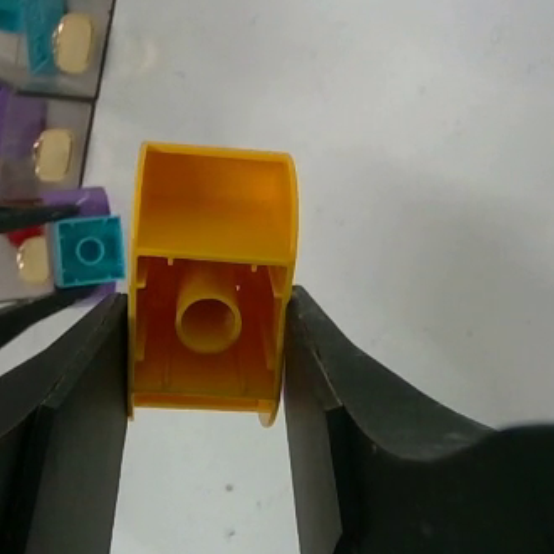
- As the camera sees it, on which side, left or right, is the yellow-orange lego @ (215, 224) free to be touched without a sideways swipe also catching the purple lego @ (10, 120)?
= right
- If a flashlight at the yellow-orange lego @ (215, 224) were aimed straight at the purple lego @ (10, 120), which way across the photo would its beam point, right or left?
= left
